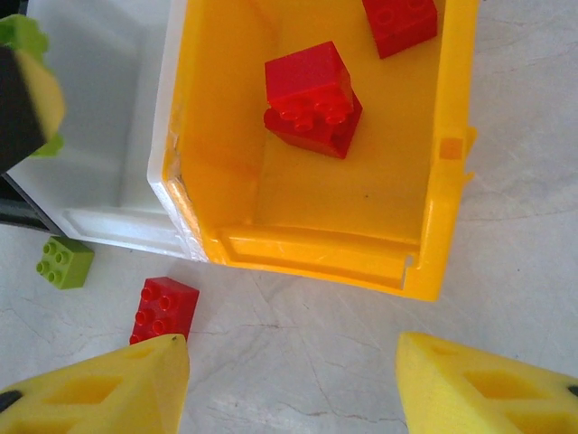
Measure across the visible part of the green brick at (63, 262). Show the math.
Real size ≈ 3.7 cm
Endpoints: (41, 255), (87, 271)
Size in pixels = √((87 − 41)² + (271 − 255)²) = 49 px
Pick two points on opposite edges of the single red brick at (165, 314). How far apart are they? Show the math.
Real size ≈ 3.6 cm
Endpoints: (139, 308), (191, 320)
Size in pixels = √((191 − 139)² + (320 − 308)²) = 53 px
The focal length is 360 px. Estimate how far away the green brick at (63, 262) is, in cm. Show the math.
Depth = focal length × real size / size in pixels = 360 × 3.7 / 49 = 27.2 cm
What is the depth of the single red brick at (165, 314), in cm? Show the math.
Depth = focal length × real size / size in pixels = 360 × 3.6 / 53 = 24.5 cm
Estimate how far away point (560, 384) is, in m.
0.063
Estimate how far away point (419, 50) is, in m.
0.194
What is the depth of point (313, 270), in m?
0.174
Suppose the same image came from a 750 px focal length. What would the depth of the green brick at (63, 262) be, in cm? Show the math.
Depth = focal length × real size / size in pixels = 750 × 3.7 / 49 = 56.6 cm
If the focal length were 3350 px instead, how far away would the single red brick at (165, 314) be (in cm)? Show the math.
Depth = focal length × real size / size in pixels = 3350 × 3.6 / 53 = 227.5 cm
